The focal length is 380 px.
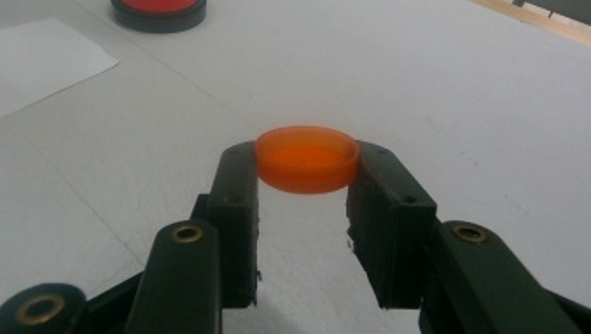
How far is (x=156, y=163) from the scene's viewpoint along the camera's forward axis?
0.595 feet

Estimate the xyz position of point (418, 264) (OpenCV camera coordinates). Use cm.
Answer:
(2.4, 1.9, 7.8)

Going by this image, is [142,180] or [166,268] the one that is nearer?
[166,268]

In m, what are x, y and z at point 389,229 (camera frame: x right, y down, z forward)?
(0.018, 0.012, 0.078)

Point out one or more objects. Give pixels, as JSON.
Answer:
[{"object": "orange cap", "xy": [305, 158]}]

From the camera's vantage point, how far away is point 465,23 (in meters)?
0.342

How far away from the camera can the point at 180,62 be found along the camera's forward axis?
239mm

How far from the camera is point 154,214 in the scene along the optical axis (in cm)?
16.2

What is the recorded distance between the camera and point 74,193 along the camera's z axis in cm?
16.2

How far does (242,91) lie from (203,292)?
0.185 meters

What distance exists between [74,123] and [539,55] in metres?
0.348

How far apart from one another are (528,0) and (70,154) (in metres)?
1.616

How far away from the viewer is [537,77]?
0.964 ft

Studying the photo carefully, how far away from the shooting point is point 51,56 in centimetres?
22.2

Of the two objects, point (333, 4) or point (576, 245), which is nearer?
point (576, 245)

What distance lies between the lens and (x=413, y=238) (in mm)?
77

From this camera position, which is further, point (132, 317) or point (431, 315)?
point (431, 315)

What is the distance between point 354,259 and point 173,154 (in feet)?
0.326
